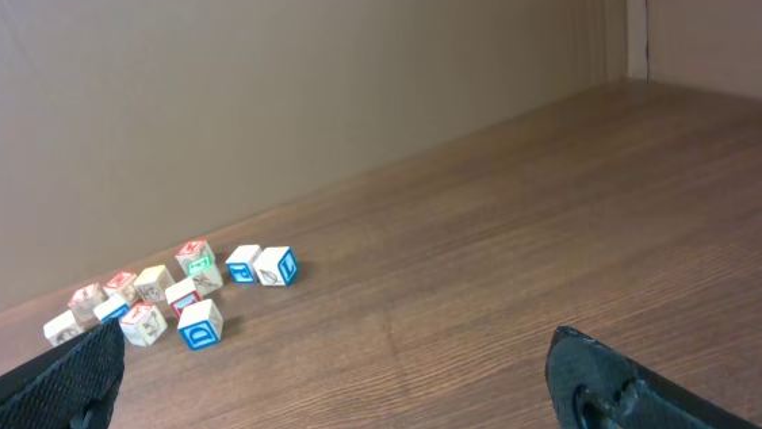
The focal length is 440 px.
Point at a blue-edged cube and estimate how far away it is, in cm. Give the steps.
Location: (199, 326)
Opposite edges: (193, 305), (208, 345)
Span in pixels = √((208 - 193)² + (345 - 305)²) = 43 px
Physical span ≈ 4.0 cm
Distance = focal length × physical span / span in pixels = 440 × 4.0 / 43 = 40.9 cm
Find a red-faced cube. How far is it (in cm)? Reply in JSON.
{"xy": [182, 294], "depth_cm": 45.0}
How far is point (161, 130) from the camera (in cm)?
57.8
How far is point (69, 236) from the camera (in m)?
0.608
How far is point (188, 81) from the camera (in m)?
0.563
